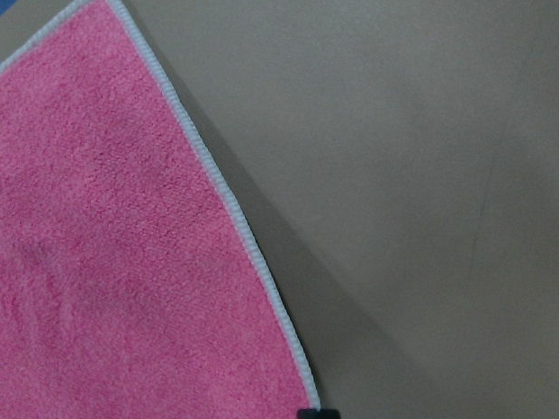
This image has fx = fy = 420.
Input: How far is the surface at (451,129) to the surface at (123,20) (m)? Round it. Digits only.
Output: 0.17
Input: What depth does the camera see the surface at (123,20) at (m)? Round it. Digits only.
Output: 0.21
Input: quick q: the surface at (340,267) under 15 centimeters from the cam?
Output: no
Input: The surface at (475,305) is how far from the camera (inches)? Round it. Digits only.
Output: 7
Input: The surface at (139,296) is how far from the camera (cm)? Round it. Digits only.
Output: 20
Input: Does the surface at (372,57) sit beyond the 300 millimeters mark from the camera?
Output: no
